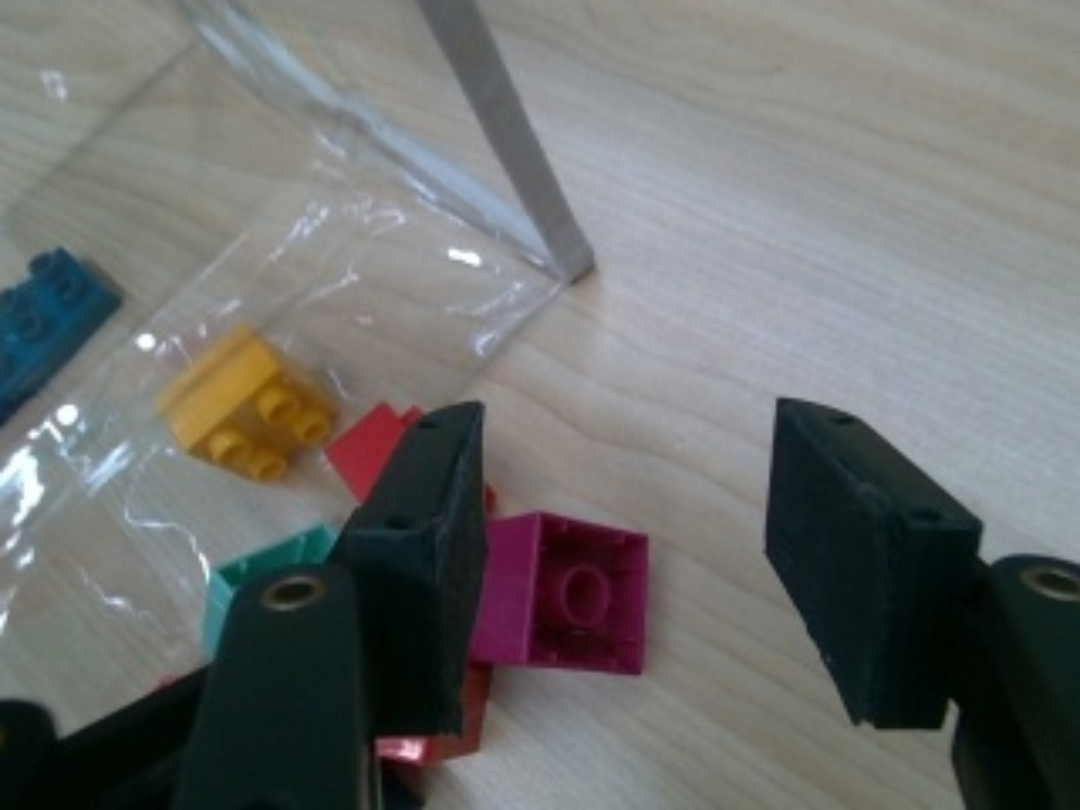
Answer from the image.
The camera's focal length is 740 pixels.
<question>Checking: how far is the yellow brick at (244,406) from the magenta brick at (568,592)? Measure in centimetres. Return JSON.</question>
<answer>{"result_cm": 9.2}</answer>
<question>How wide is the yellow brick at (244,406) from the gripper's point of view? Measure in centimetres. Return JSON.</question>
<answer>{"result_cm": 3.2}</answer>
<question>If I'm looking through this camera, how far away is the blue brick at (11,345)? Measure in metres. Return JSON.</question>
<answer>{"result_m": 0.237}</answer>
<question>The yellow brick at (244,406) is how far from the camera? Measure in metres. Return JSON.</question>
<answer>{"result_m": 0.181}</answer>
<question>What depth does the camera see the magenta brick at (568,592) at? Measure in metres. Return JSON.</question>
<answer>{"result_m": 0.160}</answer>
